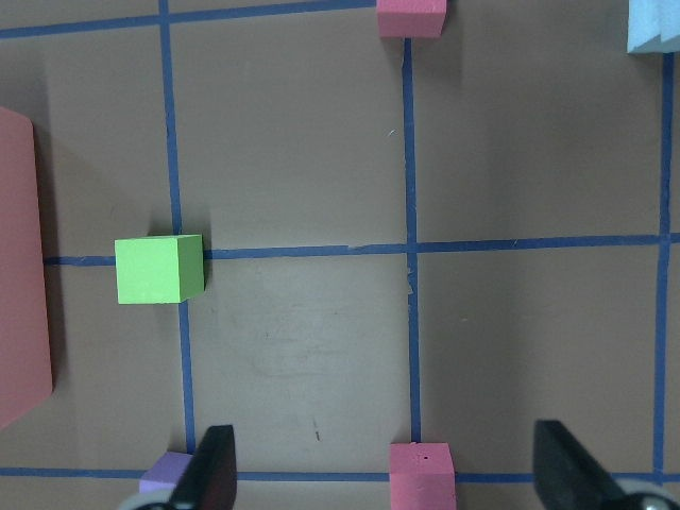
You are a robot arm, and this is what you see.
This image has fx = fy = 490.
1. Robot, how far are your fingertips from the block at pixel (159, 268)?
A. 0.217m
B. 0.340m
B
